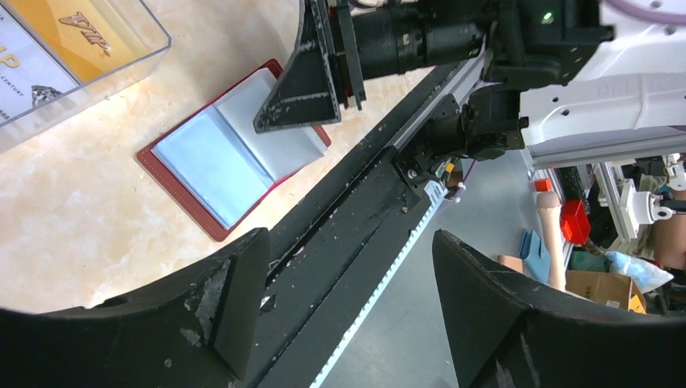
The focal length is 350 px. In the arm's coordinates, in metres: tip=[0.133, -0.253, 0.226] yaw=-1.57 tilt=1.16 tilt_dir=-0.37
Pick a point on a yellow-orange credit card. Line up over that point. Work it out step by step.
Yellow-orange credit card: pixel (86, 35)
Spot straight below the gripper: (195, 244)
Gap right in the picture ~ -0.095 m
Gap up in the picture ~ 0.148 m
Picture right, in the arm's axes = (cos(yaw), sin(yaw)) = (cos(-1.57), sin(-1.57)) = (0.001, -1.000)
Picture up, in the arm's axes = (-sin(yaw), cos(yaw)) = (1.000, 0.001)
Move = gap right * picture right + gap up * picture up = -0.095 * (0.001, -1.000) + 0.148 * (1.000, 0.001) = (0.148, 0.095) m
Goal = tip + move = (0.133, -0.253) + (0.148, 0.095) = (0.281, -0.158) m
Length of the move = sqrt(0.148**2 + 0.095**2) = 0.176 m
Already lined up (within 0.02 m)? 0.176 >= 0.02, so no
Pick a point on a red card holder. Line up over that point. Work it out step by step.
Red card holder: pixel (149, 161)
Spot straight below the gripper: (195, 244)
Gap right in the picture ~ -0.043 m
Gap up in the picture ~ 0.068 m
Picture right, in the arm's axes = (cos(yaw), sin(yaw)) = (cos(-1.57), sin(-1.57)) = (0.001, -1.000)
Picture up, in the arm's axes = (-sin(yaw), cos(yaw)) = (1.000, 0.001)
Move = gap right * picture right + gap up * picture up = -0.043 * (0.001, -1.000) + 0.068 * (1.000, 0.001) = (0.068, 0.043) m
Goal = tip + move = (0.133, -0.253) + (0.068, 0.043) = (0.201, -0.210) m
Length of the move = sqrt(0.068**2 + 0.043**2) = 0.080 m
Already lined up (within 0.02 m)? 0.080 >= 0.02, so no
